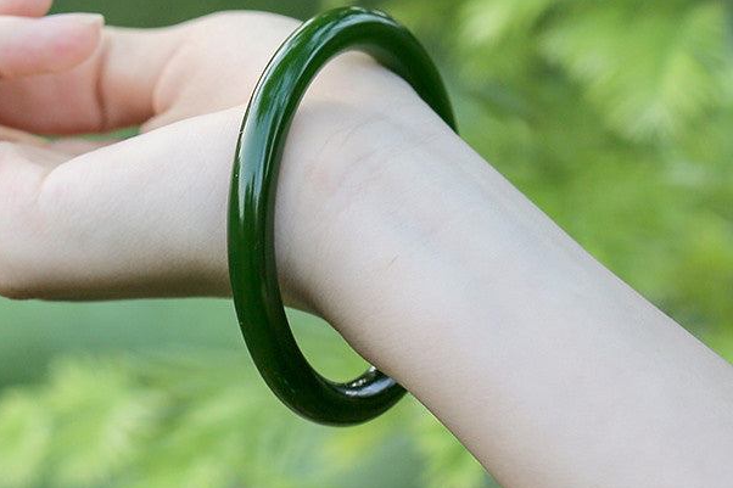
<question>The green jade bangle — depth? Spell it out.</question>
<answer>Eleven inches</answer>
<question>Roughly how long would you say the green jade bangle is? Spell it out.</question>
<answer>Three inches</answer>
